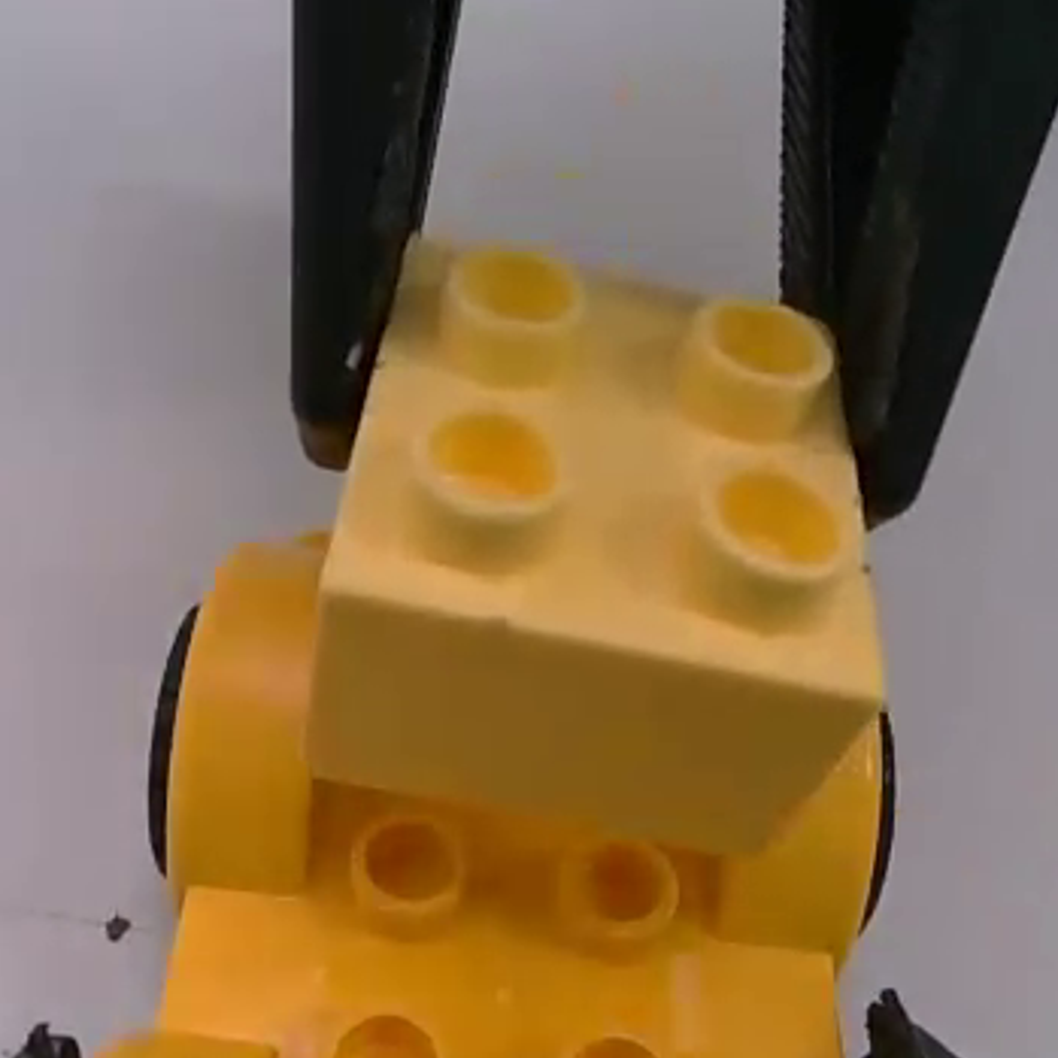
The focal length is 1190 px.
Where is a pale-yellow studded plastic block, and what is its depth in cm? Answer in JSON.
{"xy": [592, 698], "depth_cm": 7.0}
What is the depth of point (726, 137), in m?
0.216
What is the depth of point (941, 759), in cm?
12.9
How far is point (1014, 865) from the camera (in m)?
0.121
